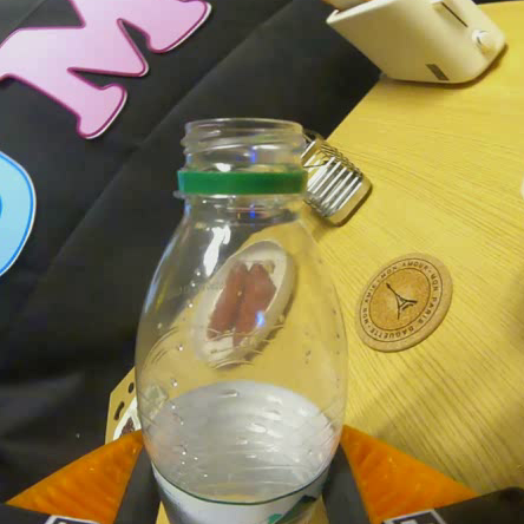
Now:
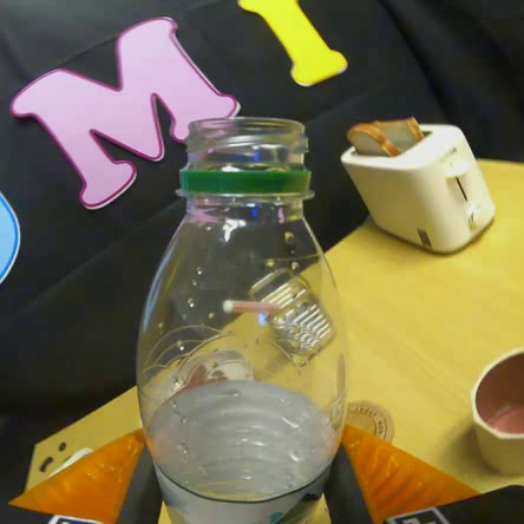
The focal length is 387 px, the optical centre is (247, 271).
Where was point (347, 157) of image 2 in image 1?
[332, 18]
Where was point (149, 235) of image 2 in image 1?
[155, 149]
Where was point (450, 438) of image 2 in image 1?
[523, 283]
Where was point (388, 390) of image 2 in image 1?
[437, 236]
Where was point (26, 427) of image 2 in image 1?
[102, 375]
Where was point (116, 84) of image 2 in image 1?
[78, 23]
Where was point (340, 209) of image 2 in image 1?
[349, 70]
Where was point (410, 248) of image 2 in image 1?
[428, 88]
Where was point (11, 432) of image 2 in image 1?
[88, 386]
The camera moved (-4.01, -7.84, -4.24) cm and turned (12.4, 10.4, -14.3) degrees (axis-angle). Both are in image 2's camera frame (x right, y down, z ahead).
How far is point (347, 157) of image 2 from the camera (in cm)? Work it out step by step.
Same point in image 1: (332, 18)
Lens distortion: too large to triangulate
Estimated depth ~ 60.2 cm
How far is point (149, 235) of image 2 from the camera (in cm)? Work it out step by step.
Same point in image 1: (155, 149)
Lens distortion: too large to triangulate
Estimated depth ~ 67.3 cm
